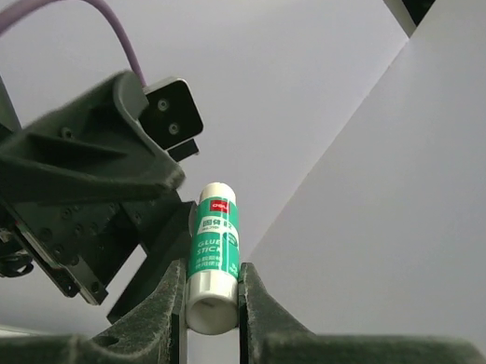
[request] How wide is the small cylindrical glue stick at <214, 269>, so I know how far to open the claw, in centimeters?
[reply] 1.8cm
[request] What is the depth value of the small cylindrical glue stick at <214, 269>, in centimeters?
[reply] 12.3cm
